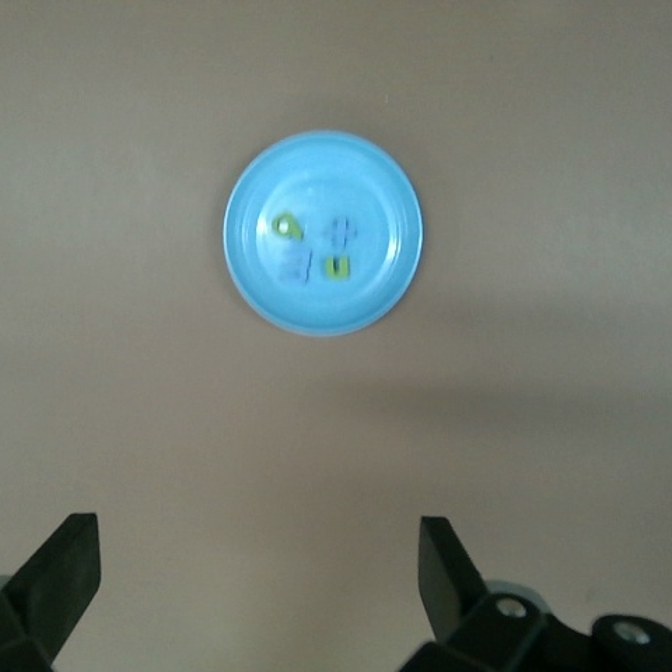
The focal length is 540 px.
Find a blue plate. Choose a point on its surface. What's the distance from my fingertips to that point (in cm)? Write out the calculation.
Where the fingertips would meet: pixel (258, 547), depth: about 16.4 cm
Blue plate: pixel (324, 233), depth: about 56.1 cm
Forward = object depth - fingertip depth = 56.1 - 16.4 = 39.7 cm
Right of the fingertips: about 4.3 cm
Down from the fingertips: about -17.5 cm
Distance = sqrt(forward^2 + right^2 + down^2) = sqrt(39.7^2 + 4.3^2 + (-17.5)^2) = 43.6 cm
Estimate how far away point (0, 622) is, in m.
0.100
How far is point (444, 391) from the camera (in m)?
0.591
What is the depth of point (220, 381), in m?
0.593
